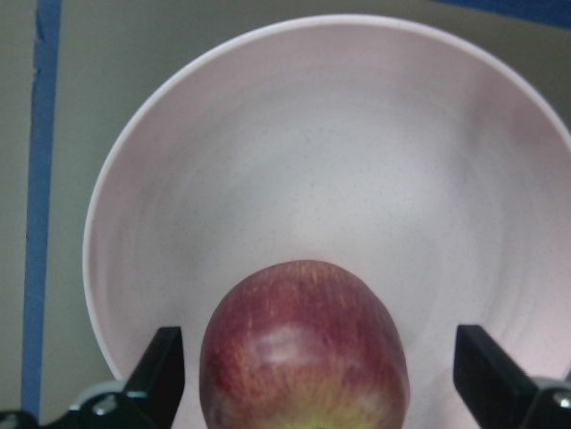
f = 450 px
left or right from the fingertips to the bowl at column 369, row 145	right
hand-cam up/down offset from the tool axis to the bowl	6.7 cm up
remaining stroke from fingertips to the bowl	3.4 cm
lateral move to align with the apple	0.5 cm left
